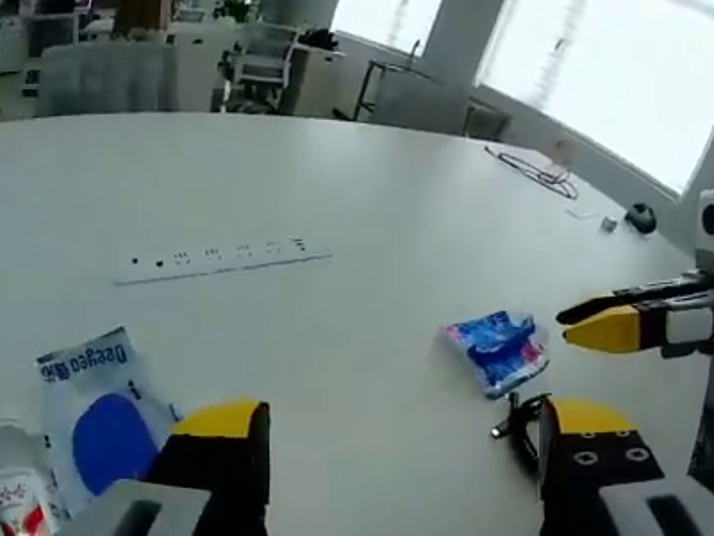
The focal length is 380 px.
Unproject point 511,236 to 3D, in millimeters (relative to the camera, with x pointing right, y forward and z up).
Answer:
(329, 754, 64)

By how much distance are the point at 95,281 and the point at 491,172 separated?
1107mm

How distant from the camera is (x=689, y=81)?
129.3 cm

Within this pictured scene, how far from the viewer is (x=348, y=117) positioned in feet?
11.431

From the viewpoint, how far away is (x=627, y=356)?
501mm

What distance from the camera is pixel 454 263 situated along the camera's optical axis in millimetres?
598

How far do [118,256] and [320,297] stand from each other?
26.0 centimetres

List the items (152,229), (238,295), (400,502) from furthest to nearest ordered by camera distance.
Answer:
(152,229), (238,295), (400,502)

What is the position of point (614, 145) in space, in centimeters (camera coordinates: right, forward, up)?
(156.4, 181.2, 73.3)

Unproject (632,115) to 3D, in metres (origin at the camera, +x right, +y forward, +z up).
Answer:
(1.636, 1.666, 0.901)

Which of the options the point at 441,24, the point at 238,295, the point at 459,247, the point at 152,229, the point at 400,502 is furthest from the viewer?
the point at 441,24

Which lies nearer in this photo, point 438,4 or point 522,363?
point 522,363

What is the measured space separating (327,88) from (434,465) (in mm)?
3457

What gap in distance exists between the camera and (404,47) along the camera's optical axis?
10.171 ft

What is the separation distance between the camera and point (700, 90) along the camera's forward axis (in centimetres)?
125.3

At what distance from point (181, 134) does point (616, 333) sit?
2.705 ft

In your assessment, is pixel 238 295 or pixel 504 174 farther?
pixel 504 174

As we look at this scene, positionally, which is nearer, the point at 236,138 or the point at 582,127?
the point at 236,138

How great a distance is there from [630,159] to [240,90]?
3.130 meters

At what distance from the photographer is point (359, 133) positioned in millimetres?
1039

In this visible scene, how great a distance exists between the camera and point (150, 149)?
0.631 meters

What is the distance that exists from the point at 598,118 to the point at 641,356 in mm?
2002

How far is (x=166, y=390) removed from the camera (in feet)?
0.958
